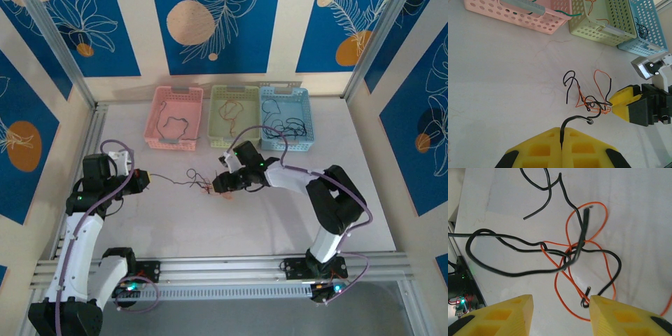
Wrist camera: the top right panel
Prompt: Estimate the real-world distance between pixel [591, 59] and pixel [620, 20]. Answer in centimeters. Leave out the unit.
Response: 20.2

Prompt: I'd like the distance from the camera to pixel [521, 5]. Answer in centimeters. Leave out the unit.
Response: 24.2

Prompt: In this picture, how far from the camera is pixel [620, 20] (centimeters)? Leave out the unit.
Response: 48.1

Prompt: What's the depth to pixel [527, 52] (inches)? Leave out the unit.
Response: 12.3

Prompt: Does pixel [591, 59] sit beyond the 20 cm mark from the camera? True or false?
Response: True.

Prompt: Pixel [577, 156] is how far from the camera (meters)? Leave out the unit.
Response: 0.060

